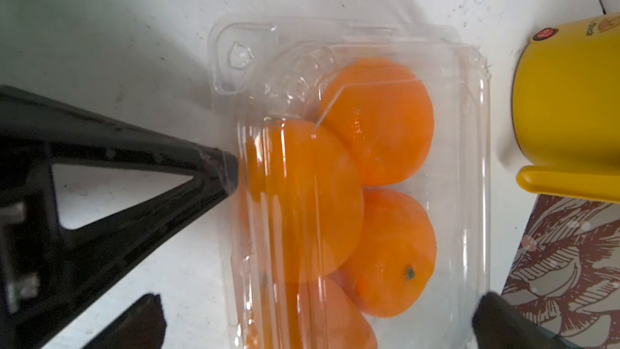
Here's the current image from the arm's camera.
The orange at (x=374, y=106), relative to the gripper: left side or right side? Right, as far as I can tell.
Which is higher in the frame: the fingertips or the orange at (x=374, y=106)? In the frame, the orange at (x=374, y=106) appears higher than the fingertips.
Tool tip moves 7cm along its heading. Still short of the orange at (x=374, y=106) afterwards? Yes
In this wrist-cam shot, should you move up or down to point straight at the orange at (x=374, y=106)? Move the hand up.
